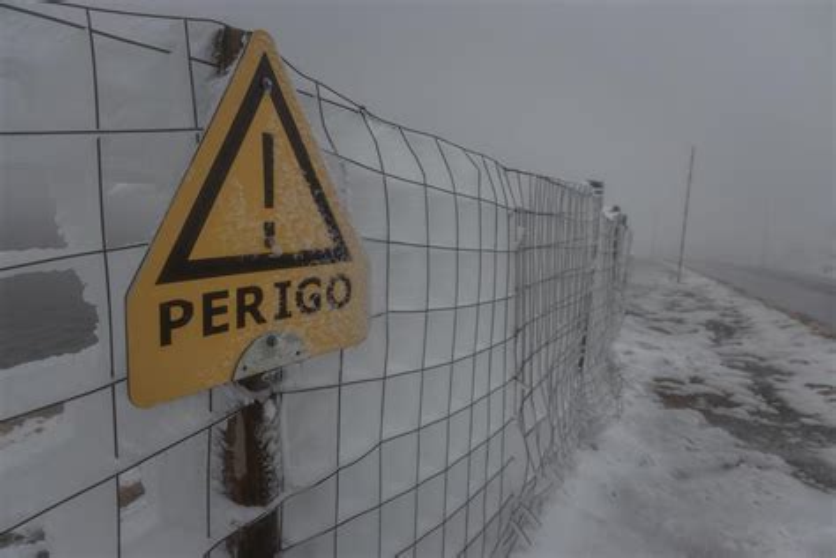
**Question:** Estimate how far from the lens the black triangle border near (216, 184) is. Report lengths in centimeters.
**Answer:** Approximately 53.3 centimeters

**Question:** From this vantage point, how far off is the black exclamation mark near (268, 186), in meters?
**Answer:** Approximately 0.572 meters

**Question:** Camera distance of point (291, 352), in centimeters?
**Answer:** Approximately 61.0 centimeters

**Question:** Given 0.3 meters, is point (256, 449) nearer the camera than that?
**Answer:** No

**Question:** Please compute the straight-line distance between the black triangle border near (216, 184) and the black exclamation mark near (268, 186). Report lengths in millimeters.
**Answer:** Approximately 55 millimeters

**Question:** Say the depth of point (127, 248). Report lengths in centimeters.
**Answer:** Approximately 58.1 centimeters

